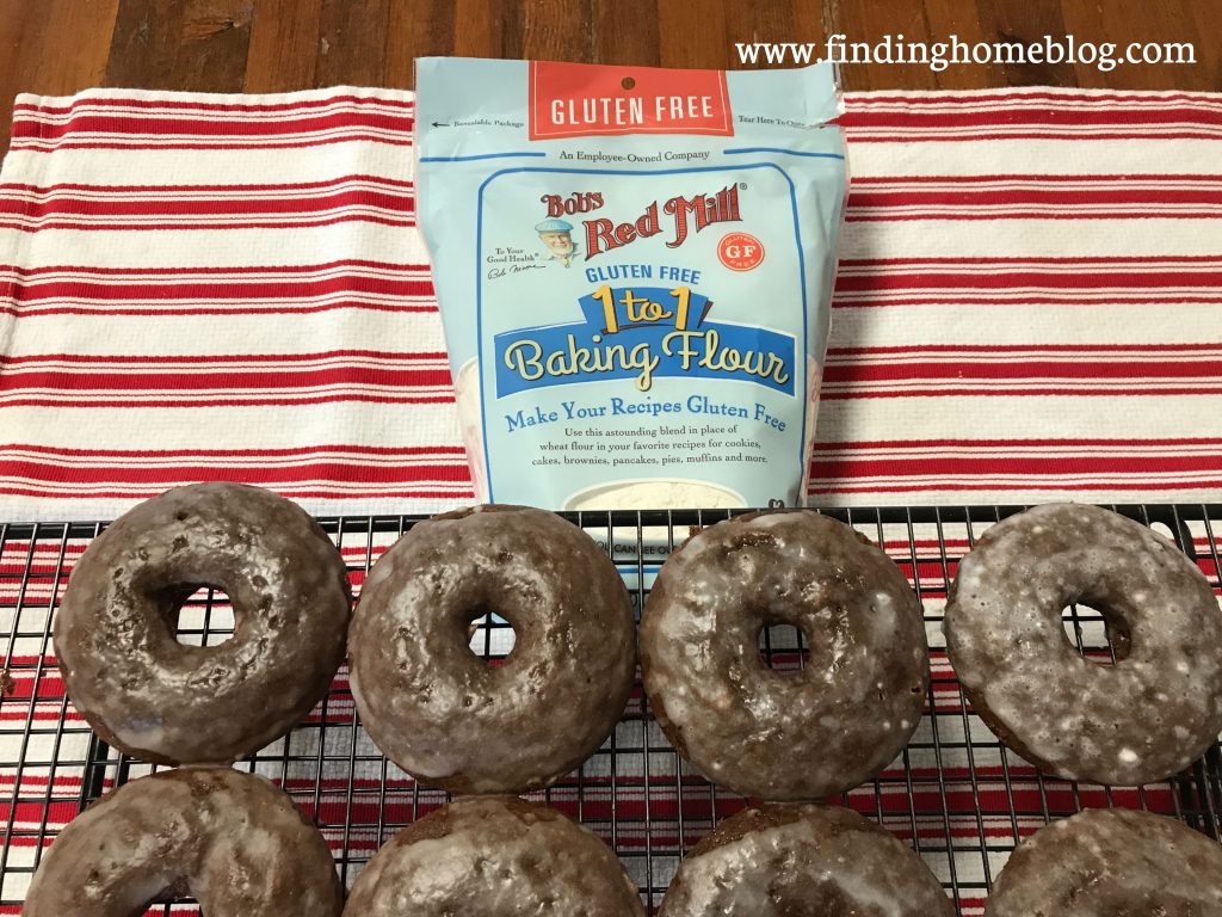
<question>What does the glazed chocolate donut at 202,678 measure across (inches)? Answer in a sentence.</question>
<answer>That'd be about 3.5 inches.</answer>
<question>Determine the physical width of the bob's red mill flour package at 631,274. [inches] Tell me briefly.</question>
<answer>Close to 6.6 inches.</answer>
